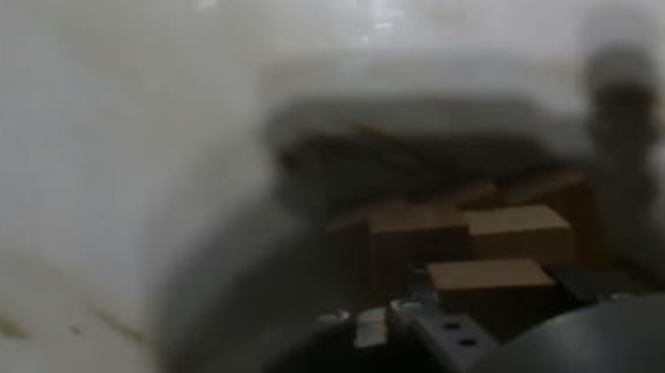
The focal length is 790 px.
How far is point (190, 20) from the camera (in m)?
0.284
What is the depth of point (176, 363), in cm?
29.8
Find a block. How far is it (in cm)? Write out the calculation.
Location: (521, 231)
Endpoints: (470, 235), (572, 235)
Size in the image = 572 − 470 = 102 px
Physical size ≈ 3.0 cm
Depth = focal length × physical size ÷ size in the image = 790 × 3.0 ÷ 102 = 23.2 cm
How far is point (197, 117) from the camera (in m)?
0.288
